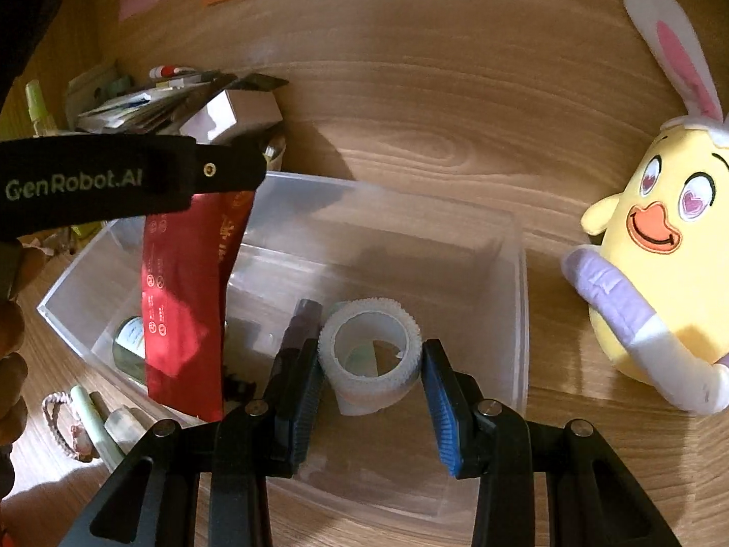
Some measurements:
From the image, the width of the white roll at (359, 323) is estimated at 4 cm.
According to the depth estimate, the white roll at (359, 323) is 12 cm from the camera.
